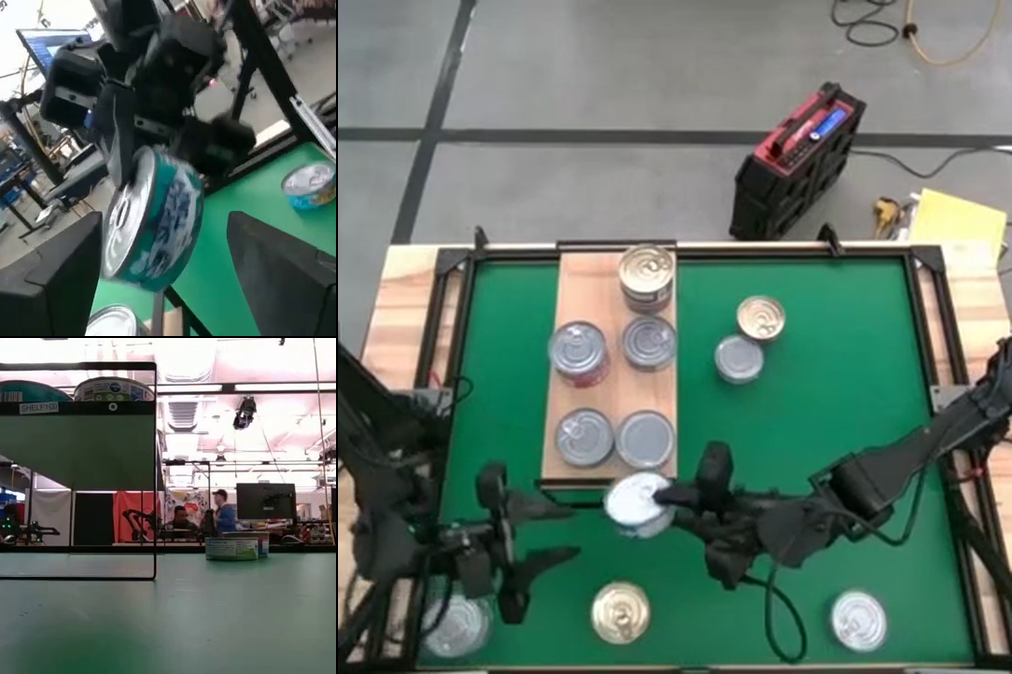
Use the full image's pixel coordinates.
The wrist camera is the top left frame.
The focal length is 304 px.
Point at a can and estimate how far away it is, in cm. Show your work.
Position in the image: (150, 224)
Opposite edges: (132, 284), (174, 158)
Apparent size = √((174 − 132)² + (284 − 158)²) = 133 px
Physical size ≈ 7.2 cm
Depth = focal length × physical size / apparent size = 304 × 7.2 / 133 = 16.5 cm
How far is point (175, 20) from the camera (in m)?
0.230
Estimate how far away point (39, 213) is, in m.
5.182
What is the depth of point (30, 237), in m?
4.790
